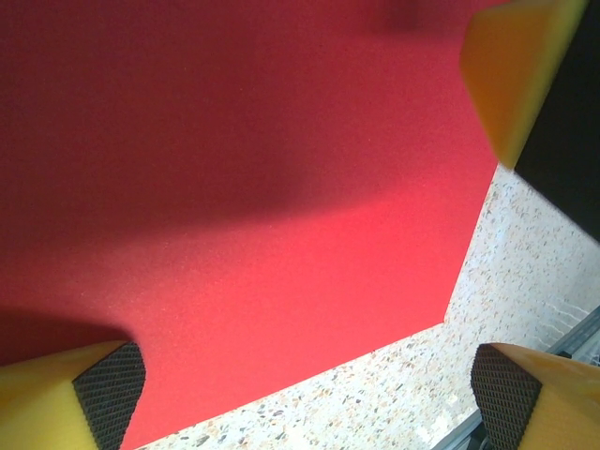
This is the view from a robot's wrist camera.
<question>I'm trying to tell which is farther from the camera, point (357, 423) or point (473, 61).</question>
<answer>Point (357, 423)</answer>
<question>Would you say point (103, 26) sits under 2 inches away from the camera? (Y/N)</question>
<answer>N</answer>
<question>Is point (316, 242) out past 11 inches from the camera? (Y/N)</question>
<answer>N</answer>
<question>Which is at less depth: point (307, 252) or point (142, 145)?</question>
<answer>Point (142, 145)</answer>
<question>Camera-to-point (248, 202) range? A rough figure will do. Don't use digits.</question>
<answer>Four inches</answer>
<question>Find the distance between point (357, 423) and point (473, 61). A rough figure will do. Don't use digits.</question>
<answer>Seven inches</answer>
